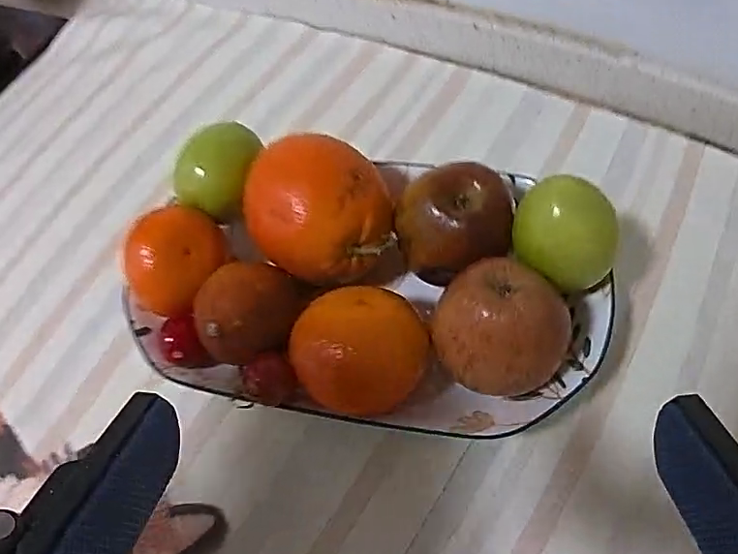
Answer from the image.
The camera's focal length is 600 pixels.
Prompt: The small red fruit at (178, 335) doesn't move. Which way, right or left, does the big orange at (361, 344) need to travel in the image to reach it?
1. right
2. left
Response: 2

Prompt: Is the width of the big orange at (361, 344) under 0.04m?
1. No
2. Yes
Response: 1

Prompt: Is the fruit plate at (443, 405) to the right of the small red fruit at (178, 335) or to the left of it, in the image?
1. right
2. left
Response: 1

